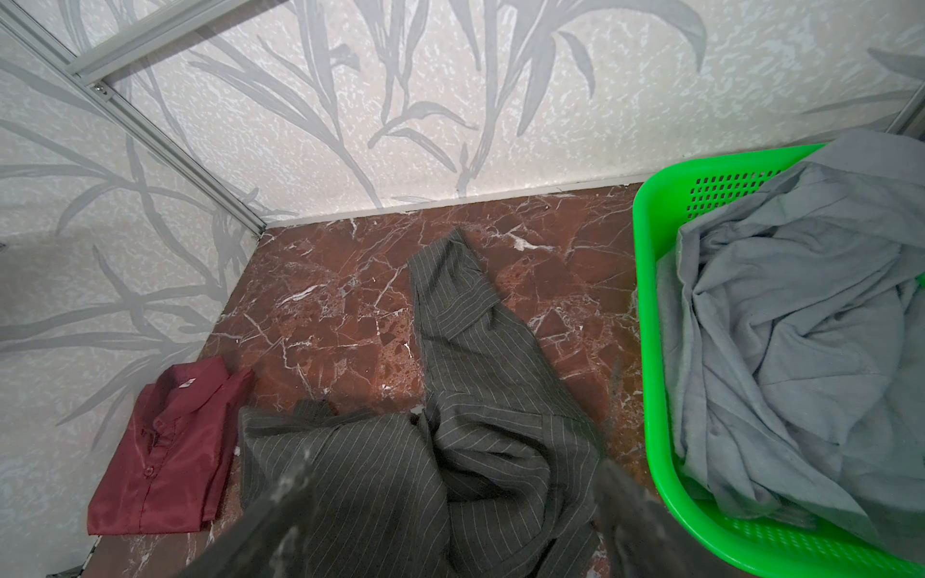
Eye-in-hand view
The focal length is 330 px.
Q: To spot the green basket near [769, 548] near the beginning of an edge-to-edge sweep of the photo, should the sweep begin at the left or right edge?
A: right
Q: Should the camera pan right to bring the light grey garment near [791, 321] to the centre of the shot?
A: yes
